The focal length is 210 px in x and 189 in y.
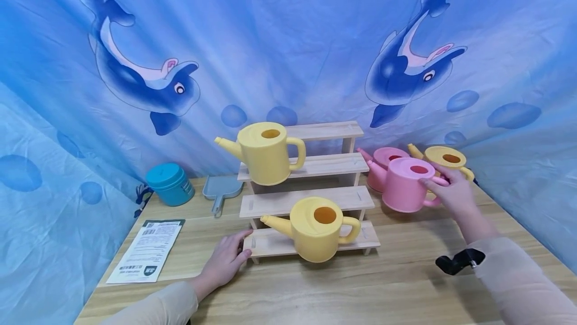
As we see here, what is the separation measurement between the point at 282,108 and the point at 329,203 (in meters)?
0.31

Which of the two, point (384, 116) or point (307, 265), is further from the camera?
point (384, 116)

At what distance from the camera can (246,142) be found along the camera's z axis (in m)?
0.39

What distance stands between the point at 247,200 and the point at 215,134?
250 millimetres

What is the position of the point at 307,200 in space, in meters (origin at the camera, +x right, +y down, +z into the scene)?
(0.026, 0.081, 0.395)

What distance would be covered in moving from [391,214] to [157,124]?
680mm

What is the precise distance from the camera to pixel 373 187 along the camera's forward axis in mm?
629

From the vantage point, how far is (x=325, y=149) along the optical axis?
0.69 m

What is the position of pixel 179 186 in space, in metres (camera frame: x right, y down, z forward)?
(-0.332, 0.078, 0.609)

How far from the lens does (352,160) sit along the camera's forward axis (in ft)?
1.61

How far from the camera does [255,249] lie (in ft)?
1.50

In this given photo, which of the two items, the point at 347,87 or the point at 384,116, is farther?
the point at 384,116

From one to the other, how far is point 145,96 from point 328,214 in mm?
517

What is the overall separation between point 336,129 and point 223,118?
0.994ft

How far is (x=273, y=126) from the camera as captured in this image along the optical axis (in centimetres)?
41.0

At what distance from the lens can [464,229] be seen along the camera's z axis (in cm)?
39.3

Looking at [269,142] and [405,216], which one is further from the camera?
[405,216]

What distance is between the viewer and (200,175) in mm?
732

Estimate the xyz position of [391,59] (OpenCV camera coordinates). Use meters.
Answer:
(0.224, -0.259, 0.477)

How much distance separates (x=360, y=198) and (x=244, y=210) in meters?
0.26

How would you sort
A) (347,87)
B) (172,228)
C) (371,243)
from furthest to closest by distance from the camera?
(172,228) > (347,87) > (371,243)

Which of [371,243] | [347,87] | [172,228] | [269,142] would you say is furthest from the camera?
[172,228]

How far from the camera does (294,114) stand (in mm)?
571
